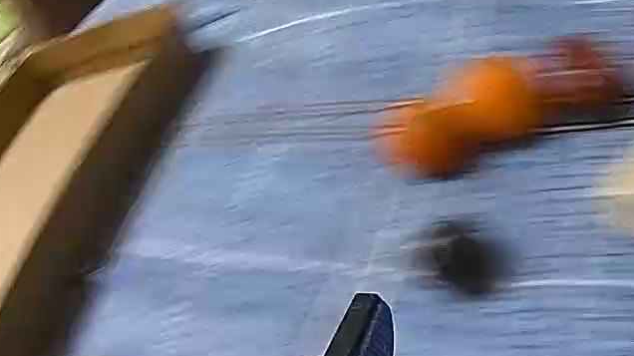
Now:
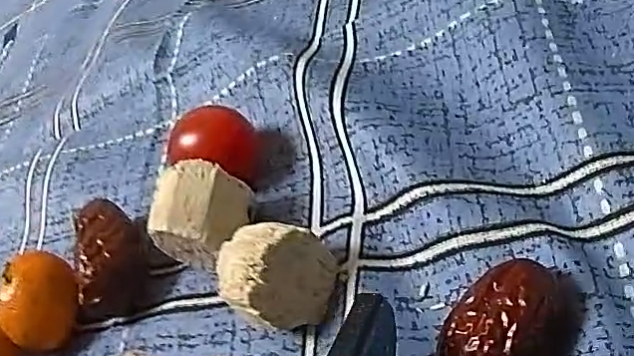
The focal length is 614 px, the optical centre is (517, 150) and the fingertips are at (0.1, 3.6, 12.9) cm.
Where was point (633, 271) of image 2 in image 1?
out of view
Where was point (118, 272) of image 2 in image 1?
[618, 84]
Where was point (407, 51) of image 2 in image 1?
out of view
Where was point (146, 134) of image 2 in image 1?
[596, 2]
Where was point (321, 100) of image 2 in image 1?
out of view
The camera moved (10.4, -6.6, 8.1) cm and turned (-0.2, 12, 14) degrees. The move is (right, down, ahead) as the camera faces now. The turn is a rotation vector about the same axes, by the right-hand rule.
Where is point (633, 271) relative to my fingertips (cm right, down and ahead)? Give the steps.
Same point in image 1: out of view, so can't triangulate
Depth by eye ≈ 13.7 cm
Right of the camera ≈ 2.7 cm
Down from the camera ≈ 2.8 cm
From the fingertips = (right, down, depth) - fingertips = (2.7, 2.8, 13.7) - (0.1, 3.6, 12.9) = (2.6, -0.8, 0.8) cm
Between the fingers? maybe
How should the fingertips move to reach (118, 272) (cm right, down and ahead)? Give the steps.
Same point in image 1: (618, 84)
Lens distortion: too large to triangulate
Depth by eye ≈ 15.6 cm
Right of the camera ≈ -12.2 cm
Down from the camera ≈ 3.7 cm
From the fingertips = (right, down, depth) - fingertips = (-12.2, 3.7, 15.6) - (0.1, 3.6, 12.9) = (-12.3, 0.1, 2.7) cm
Between the fingers? no
